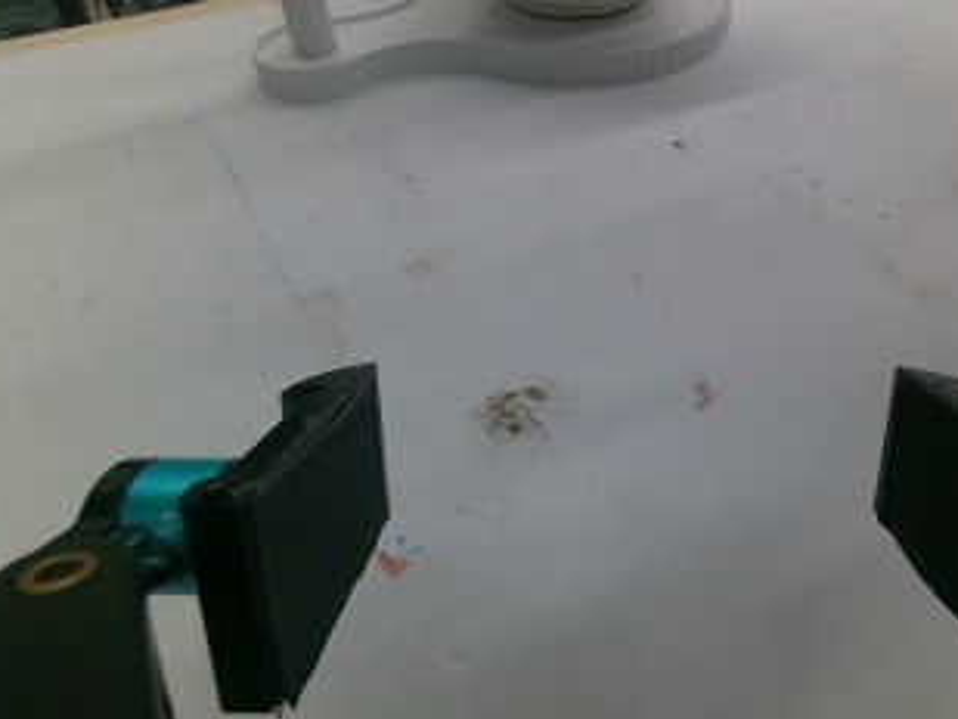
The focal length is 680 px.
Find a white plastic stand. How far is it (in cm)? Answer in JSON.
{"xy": [323, 60], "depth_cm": 31.9}
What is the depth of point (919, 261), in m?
0.25
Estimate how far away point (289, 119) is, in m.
0.31
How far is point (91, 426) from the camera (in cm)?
19.2
